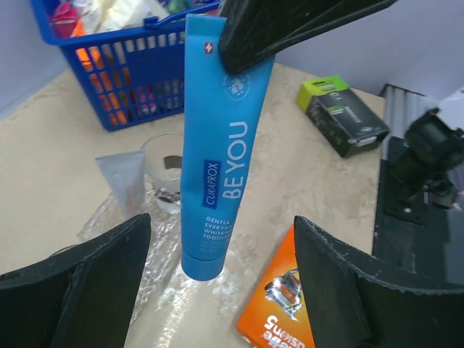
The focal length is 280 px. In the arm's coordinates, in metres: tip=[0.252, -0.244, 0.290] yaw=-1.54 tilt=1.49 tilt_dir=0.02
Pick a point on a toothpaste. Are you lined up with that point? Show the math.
Toothpaste: pixel (222, 103)
Going straight down, the gripper lands at: (221, 222)
Error right in the picture ≈ -0.002 m
Error up in the picture ≈ 0.022 m
Picture right, in the arm's axes = (cos(yaw), sin(yaw)) = (cos(-1.54), sin(-1.54)) = (0.031, -1.000)
Picture up, in the arm's axes = (-sin(yaw), cos(yaw)) = (1.000, 0.031)
Move = error right × picture right + error up × picture up = -0.002 × (0.031, -1.000) + 0.022 × (1.000, 0.031) = (0.022, 0.003) m
Goal = tip + move = (0.252, -0.244) + (0.022, 0.003) = (0.274, -0.241) m
Distance to move = √(0.022² + 0.003²) = 0.022 m
Lined up (within 0.02 m)? 0.022 ≥ 0.02, so no
